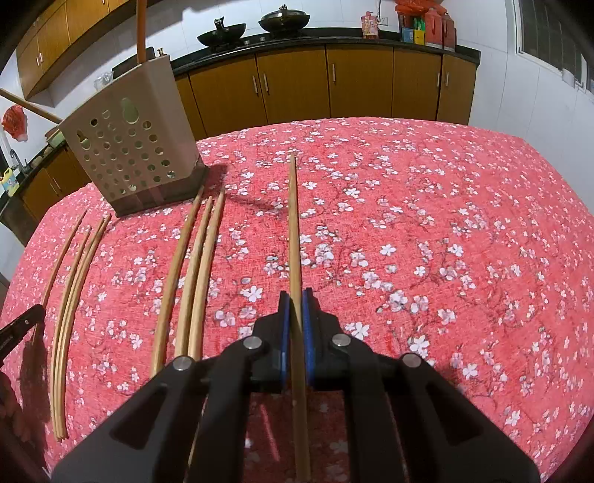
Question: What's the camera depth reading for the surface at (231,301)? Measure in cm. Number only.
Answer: 13.7

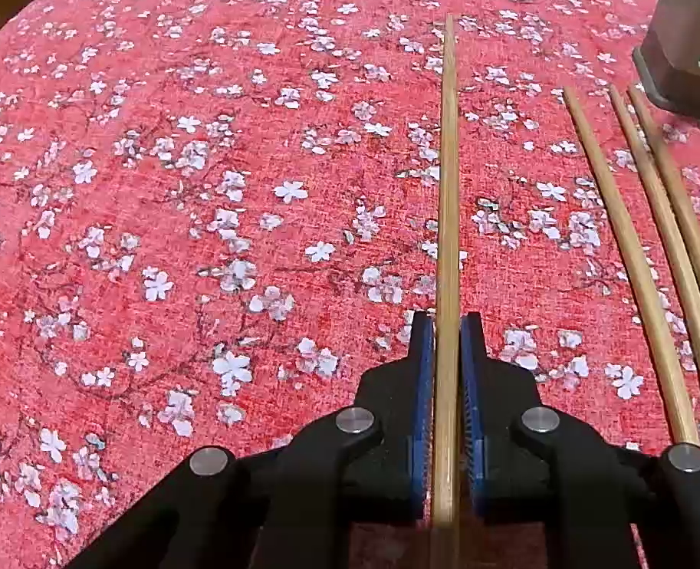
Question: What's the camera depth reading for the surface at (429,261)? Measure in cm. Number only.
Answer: 14.6

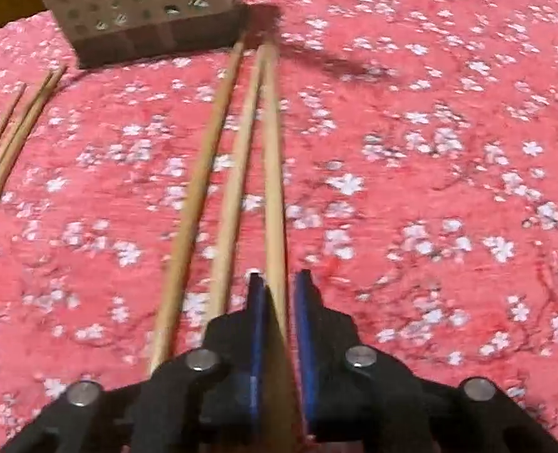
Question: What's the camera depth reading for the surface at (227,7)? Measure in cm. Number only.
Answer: 20.7

